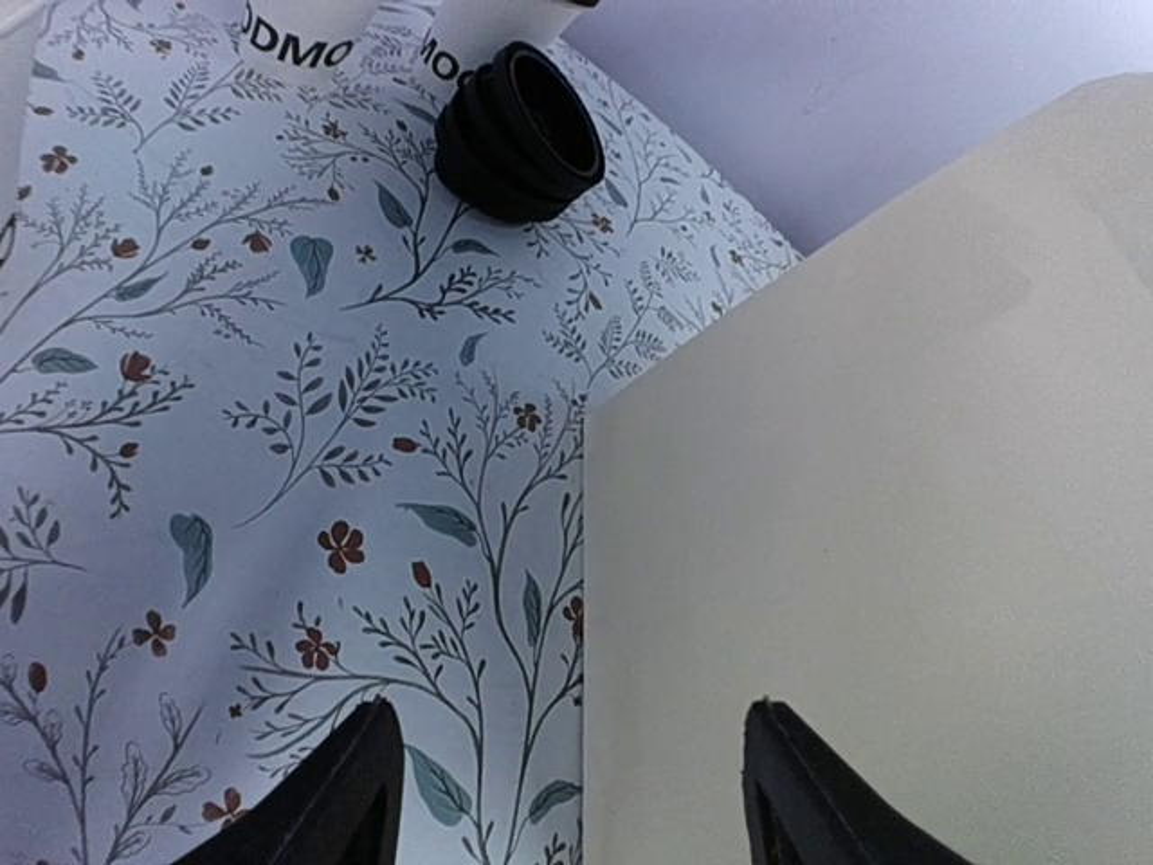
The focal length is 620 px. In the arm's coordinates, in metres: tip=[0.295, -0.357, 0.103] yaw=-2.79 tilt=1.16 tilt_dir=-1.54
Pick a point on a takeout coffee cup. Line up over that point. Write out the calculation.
Takeout coffee cup: at (471, 31)
Where the gripper would land: (377, 752)
Offset right in the picture ≈ -0.039 m (measured parallel to the ground, though from here the point appears right of the landing spot)
Offset up in the picture ≈ 0.354 m
Picture right, in the arm's axes = (cos(yaw), sin(yaw)) = (cos(-2.79), sin(-2.79)) = (-0.939, -0.344)
Picture up, in the arm's axes = (-sin(yaw), cos(yaw)) = (0.344, -0.939)
Move = offset right × picture right + offset up × picture up = -0.039 × (-0.939, -0.344) + 0.354 × (0.344, -0.939) = (0.158, -0.319) m
New position = tip + move = (0.295, -0.357) + (0.158, -0.319) = (0.453, -0.676) m
Distance to move = √(0.158² + (-0.319)²) = 0.356 m
Lined up before moving (within 0.02 m)? 0.356 ≥ 0.02, so no
